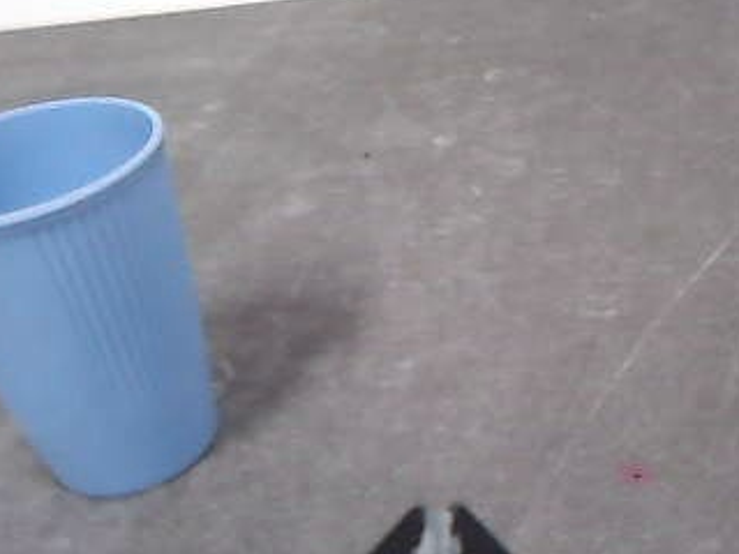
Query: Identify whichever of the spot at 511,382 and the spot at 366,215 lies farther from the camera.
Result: The spot at 366,215.
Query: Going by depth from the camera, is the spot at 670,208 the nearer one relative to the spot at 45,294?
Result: No.
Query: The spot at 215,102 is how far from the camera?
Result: 63.0 cm.
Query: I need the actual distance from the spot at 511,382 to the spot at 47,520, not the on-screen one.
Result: 15.6 cm.
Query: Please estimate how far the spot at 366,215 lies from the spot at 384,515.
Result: 19.5 cm.
